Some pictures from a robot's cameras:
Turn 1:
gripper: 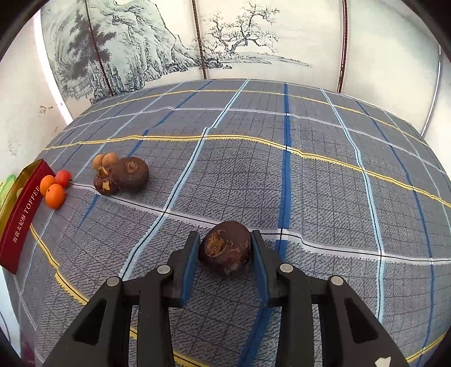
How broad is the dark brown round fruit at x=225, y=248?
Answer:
Around 3.3 cm, I'd say.
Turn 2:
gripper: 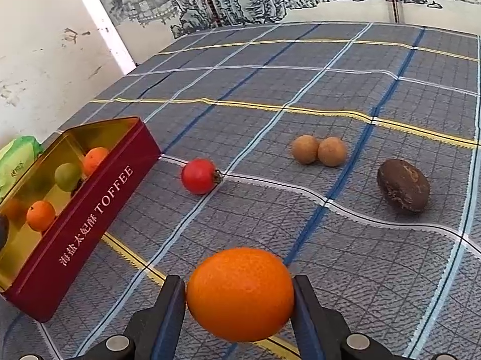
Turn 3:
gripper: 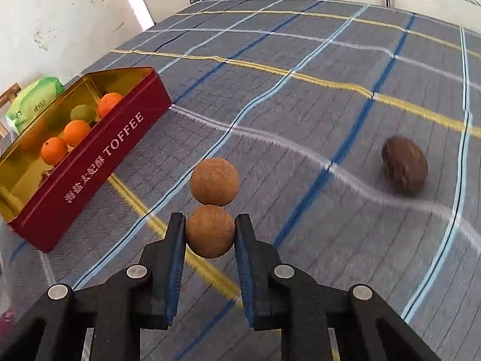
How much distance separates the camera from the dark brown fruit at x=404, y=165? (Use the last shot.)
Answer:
It's about 13.7 cm away.
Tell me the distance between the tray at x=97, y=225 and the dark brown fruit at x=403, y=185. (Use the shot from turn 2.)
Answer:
I'd say 26.4 cm.
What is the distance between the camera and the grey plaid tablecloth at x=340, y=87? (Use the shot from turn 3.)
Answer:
Around 24.7 cm.
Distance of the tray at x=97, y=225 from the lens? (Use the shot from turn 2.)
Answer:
27.9 cm.
